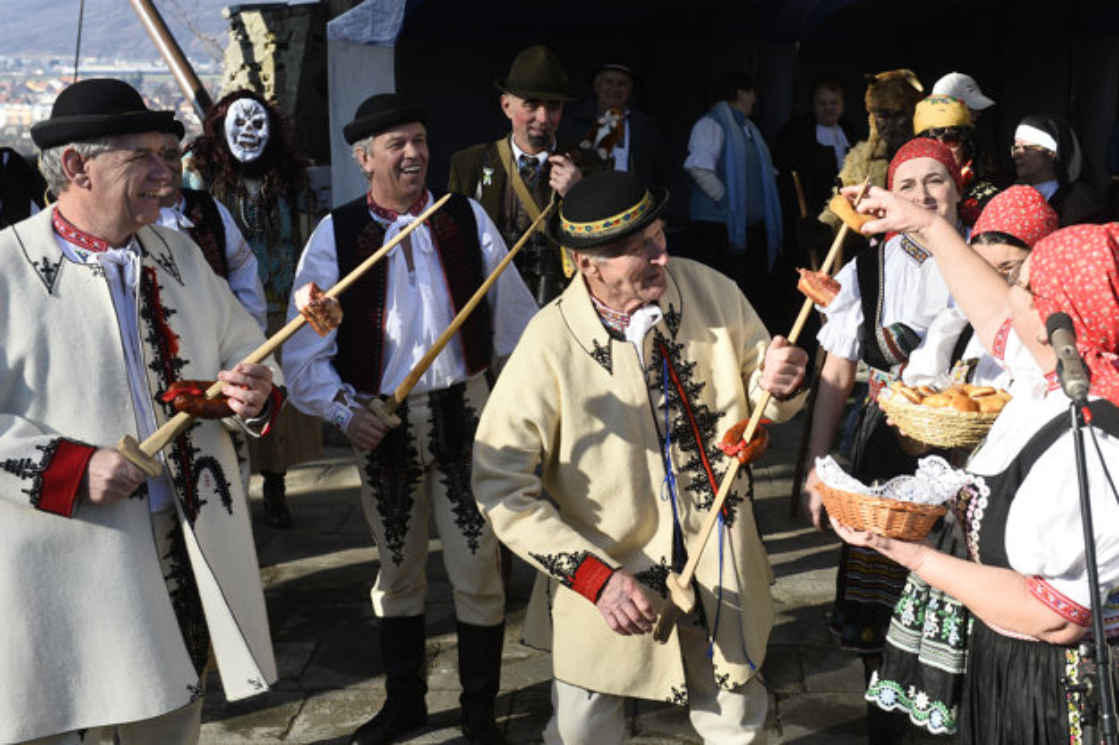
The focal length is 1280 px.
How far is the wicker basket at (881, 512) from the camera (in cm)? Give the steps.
Opposite edges: (816, 489), (945, 514)
Actual size across the line of sight ≈ 28.7 cm
Size in pixels = sqrt((945 - 816)^2 + (514 - 489)^2) = 131 px
Distance = focal length * actual size / size in pixels = 1280 * 28.7 / 131 = 280.4 cm
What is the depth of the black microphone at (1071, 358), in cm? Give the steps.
Opposite edges: (1057, 312), (1081, 404)
Actual size across the line of sight ≈ 17.2 cm
Size in pixels = sqrt((1081 - 1057)^2 + (404 - 312)^2) = 95 px
Distance = focal length * actual size / size in pixels = 1280 * 17.2 / 95 = 231.7 cm
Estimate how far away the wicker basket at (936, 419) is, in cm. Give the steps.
Opposite edges: (878, 402), (992, 426)
Actual size across the line of sight ≈ 30.7 cm
Size in pixels = sqrt((992 - 878)^2 + (426 - 402)^2) = 116 px
Distance = focal length * actual size / size in pixels = 1280 * 30.7 / 116 = 338.8 cm
